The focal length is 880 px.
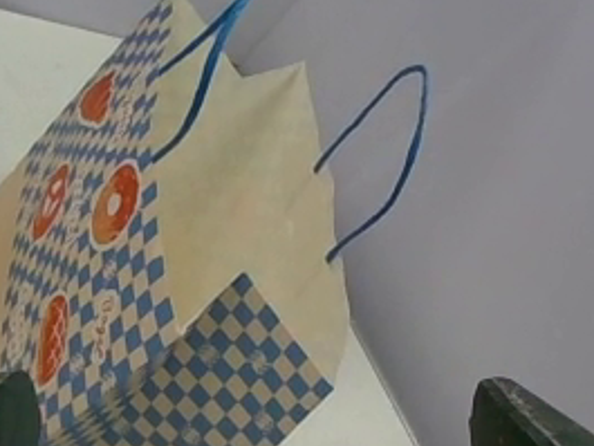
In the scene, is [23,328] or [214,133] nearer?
[23,328]

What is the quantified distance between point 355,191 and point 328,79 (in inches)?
5.67

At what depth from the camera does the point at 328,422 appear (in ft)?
2.80

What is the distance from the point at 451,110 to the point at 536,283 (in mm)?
211

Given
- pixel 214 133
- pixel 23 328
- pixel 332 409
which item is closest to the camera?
pixel 23 328

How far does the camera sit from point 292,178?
1.873 feet

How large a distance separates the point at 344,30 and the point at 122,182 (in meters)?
0.67

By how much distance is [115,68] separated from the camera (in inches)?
22.53

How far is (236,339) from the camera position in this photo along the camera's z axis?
0.45 metres

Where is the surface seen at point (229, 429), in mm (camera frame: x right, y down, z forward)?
(-37, 113, 475)

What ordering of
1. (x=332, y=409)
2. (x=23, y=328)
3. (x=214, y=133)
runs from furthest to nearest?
(x=332, y=409), (x=214, y=133), (x=23, y=328)

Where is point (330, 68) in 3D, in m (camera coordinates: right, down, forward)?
(0.040, -0.185, 1.086)

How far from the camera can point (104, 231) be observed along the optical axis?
17.79 inches

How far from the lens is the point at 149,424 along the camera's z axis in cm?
49.8

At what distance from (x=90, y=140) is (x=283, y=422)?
20.7 centimetres

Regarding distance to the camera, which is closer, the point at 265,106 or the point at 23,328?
the point at 23,328

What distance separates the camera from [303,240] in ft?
1.74

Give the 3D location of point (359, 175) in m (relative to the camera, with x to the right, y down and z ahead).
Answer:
(0.073, -0.054, 1.050)

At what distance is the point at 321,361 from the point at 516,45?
0.59m

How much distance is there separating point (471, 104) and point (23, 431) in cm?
86.4

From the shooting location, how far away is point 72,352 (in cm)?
44.0

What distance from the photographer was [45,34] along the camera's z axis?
0.93 meters
